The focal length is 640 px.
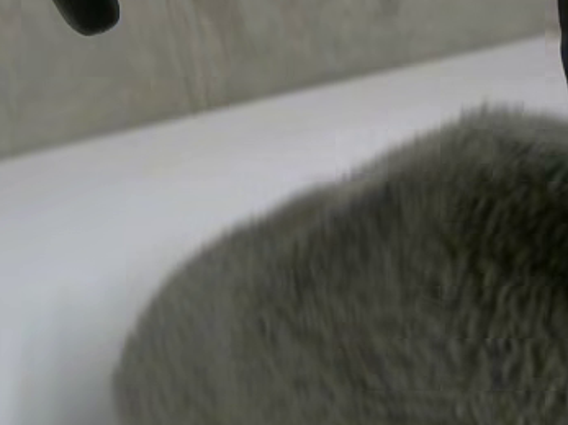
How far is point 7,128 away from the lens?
0.57 metres

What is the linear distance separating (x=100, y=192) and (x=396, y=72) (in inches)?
13.31

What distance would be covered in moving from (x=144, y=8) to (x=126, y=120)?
0.10 m

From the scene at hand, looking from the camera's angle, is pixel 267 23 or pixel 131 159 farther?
pixel 267 23

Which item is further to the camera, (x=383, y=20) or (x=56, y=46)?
(x=383, y=20)

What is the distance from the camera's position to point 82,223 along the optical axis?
16.44 inches

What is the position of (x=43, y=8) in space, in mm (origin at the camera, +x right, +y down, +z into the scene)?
(-204, -174, 550)

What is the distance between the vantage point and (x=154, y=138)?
1.878 feet

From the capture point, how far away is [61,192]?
479mm

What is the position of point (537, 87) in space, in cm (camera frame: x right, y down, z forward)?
(21.0, -10.4, 51.1)

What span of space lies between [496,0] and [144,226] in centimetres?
49.9

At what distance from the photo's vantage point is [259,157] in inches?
18.57

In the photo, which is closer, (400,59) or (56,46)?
(56,46)

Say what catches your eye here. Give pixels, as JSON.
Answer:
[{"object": "cloth", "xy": [434, 384]}]

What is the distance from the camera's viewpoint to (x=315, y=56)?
2.104ft

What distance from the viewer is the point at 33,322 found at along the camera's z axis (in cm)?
31.9

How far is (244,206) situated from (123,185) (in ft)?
0.39

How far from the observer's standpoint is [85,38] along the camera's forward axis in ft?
1.86
